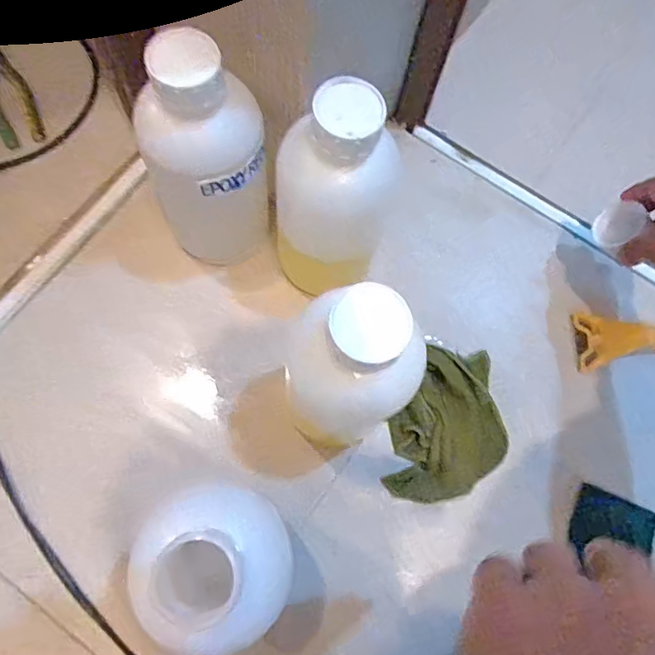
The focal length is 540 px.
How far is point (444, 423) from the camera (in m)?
0.47
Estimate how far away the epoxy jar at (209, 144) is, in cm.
45.6
